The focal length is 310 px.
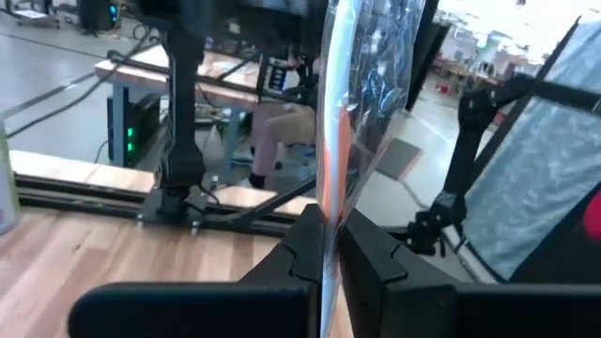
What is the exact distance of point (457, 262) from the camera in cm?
233.7

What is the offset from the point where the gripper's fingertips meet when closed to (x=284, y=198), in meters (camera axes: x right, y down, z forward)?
(-0.050, 0.039, 0.544)

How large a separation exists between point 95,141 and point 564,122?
3.395m

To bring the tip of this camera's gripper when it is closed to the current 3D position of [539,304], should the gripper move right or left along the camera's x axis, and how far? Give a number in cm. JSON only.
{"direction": "right", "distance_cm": 1.8}

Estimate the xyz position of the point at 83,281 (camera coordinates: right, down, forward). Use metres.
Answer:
(-0.356, 0.178, 0.488)

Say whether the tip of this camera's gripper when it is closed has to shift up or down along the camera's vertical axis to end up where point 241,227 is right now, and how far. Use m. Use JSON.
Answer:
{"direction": "down", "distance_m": 0.107}

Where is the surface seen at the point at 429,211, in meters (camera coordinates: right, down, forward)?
(0.316, 0.100, 0.755)

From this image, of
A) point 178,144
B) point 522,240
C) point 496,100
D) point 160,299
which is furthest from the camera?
point 522,240

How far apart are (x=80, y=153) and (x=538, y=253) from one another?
3.257m

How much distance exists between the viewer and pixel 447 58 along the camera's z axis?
4869 millimetres

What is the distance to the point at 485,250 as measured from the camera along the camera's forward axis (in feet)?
7.416

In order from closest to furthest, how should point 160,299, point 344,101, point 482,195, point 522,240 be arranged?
point 160,299, point 344,101, point 522,240, point 482,195

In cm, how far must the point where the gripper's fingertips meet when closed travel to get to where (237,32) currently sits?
18.9

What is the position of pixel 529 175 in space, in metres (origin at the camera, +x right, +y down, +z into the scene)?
(1.534, 0.023, 2.040)

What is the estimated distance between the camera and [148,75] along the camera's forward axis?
150.0cm

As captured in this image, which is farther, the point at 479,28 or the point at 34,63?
the point at 479,28

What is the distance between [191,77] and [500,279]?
94.09 inches

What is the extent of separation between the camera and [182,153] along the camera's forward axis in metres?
0.587

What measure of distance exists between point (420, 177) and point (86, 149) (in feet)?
10.368

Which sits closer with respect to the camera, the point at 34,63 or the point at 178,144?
the point at 178,144

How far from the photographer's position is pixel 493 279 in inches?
83.69

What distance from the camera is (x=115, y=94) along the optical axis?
1517 millimetres

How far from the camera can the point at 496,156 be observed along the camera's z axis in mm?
2339

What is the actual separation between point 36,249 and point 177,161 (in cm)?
27.2

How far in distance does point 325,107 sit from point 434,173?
3807 mm

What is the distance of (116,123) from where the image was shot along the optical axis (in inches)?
62.91
